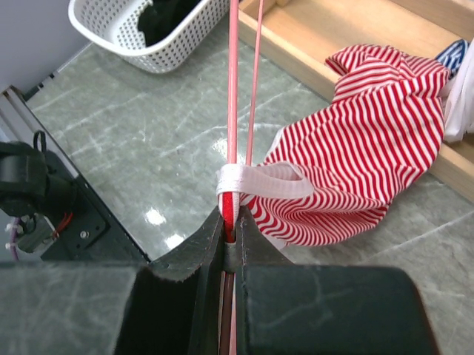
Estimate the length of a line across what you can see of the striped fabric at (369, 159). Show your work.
True size ≈ 16.7 cm
Opposite edges: (303, 118), (409, 184)
Size in pixels = √((409 - 303)² + (184 - 118)²) = 125 px
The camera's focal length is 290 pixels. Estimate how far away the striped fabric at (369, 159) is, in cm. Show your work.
Depth = focal length · true size / size in pixels = 290 · 16.7 / 125 = 38.7 cm
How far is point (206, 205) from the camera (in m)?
0.452
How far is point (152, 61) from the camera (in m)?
0.490
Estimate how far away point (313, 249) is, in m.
0.407
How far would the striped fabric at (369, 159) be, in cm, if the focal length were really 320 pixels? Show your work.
Depth = focal length · true size / size in pixels = 320 · 16.7 / 125 = 42.8 cm
